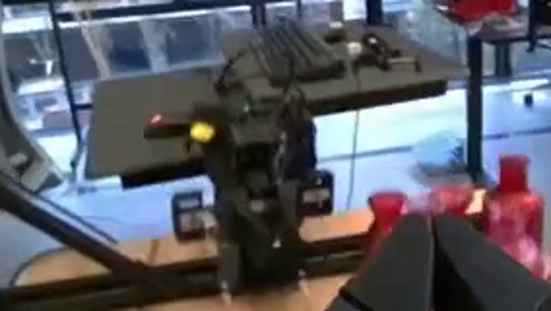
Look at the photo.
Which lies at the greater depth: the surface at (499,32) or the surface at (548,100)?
Looks like the surface at (548,100).
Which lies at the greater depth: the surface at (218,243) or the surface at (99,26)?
Looks like the surface at (99,26).
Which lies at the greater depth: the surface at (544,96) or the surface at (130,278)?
Looks like the surface at (544,96).
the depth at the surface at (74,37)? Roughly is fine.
Its depth is about 3.7 m.
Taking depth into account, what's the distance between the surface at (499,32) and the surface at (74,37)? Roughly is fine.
They're about 2.4 m apart.
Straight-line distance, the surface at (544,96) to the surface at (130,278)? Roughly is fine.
3.4 m
